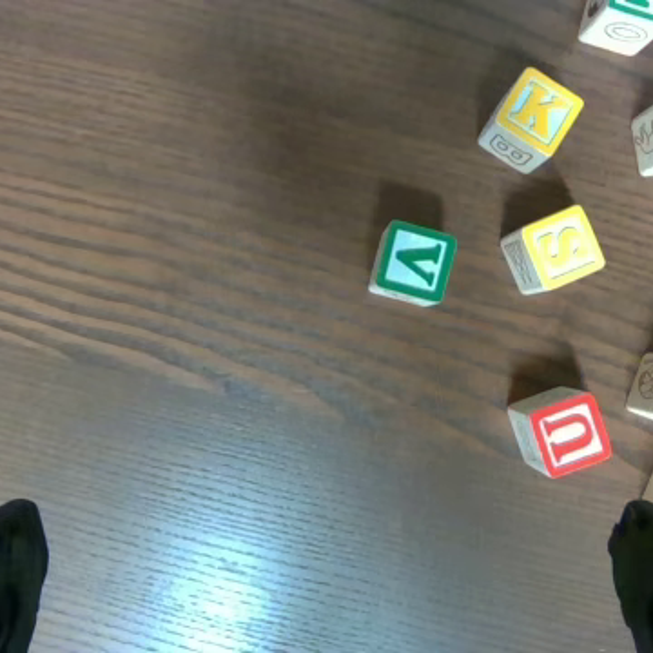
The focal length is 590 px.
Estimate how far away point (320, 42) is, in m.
0.289
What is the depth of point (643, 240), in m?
0.290
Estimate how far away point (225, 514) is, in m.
0.283
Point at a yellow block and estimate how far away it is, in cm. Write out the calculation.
Location: (539, 111)
Endpoints: (511, 94), (569, 130)
Apparent span = √((569 - 511)² + (130 - 94)²) = 68 px
True span ≈ 3.1 cm
Distance from the camera = focal length × true span / apparent span = 590 × 3.1 / 68 = 26.9 cm
